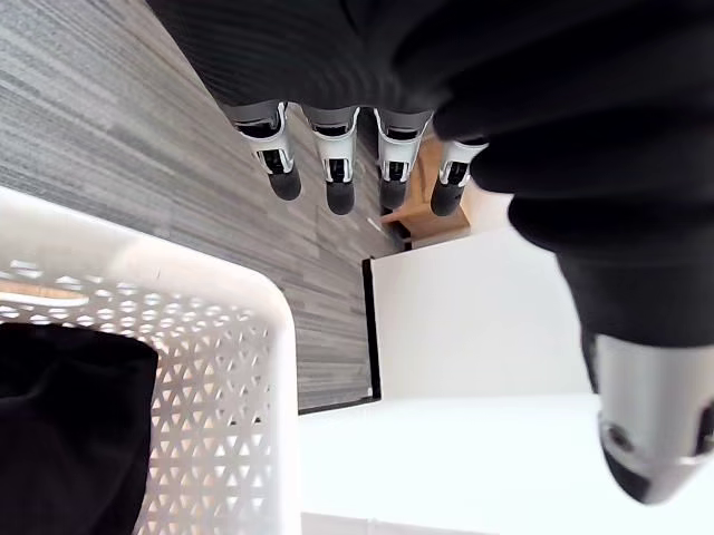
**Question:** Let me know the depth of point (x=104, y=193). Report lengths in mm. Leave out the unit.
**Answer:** 616

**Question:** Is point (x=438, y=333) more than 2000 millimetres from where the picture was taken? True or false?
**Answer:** false

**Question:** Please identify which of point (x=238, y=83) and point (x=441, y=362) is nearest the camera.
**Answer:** point (x=238, y=83)

